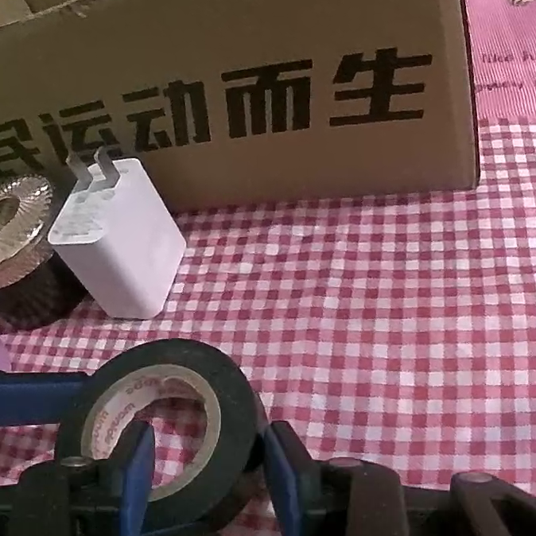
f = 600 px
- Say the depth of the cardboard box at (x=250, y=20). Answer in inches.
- 6.8 in
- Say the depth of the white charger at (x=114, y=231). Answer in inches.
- 8.1 in
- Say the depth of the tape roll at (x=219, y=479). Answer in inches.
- 5.4 in
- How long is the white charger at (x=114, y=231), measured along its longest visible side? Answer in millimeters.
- 68 mm
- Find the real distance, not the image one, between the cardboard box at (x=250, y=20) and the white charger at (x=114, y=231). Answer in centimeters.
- 8.6 cm
